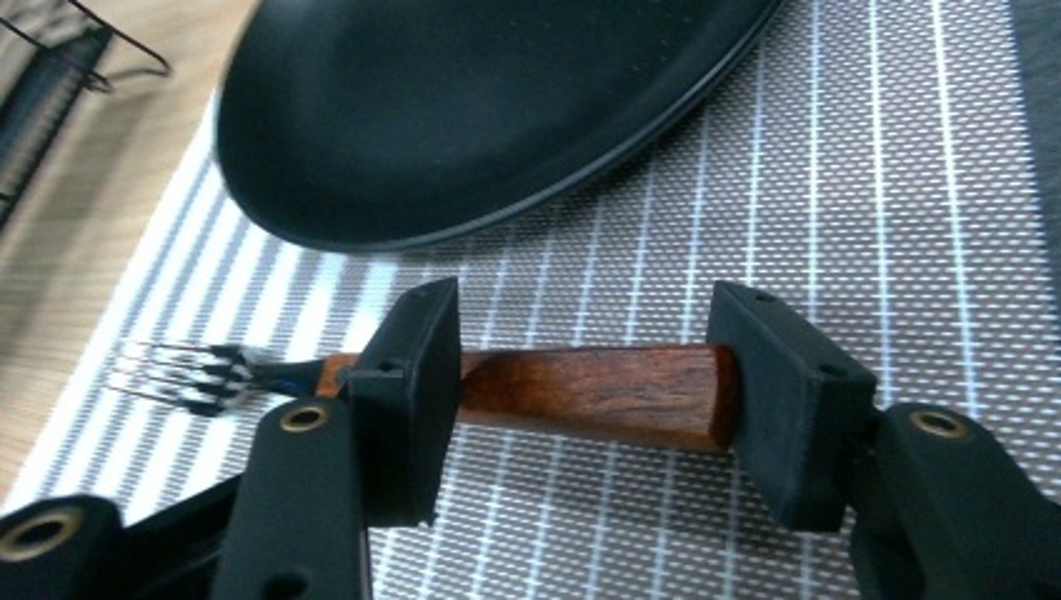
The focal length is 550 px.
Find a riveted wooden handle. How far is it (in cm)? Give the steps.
Pixel: (649, 396)
Endpoints: (598, 348), (598, 436)
Apparent size = 436 - 348 = 88 px
Actual size ≈ 1.8 cm
Distance = focal length × actual size / apparent size = 550 × 1.8 / 88 = 11.2 cm
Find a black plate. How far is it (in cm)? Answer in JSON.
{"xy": [421, 113], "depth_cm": 18.1}
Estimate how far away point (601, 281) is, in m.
0.136
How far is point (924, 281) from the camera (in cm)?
10.6
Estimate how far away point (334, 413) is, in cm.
6.9
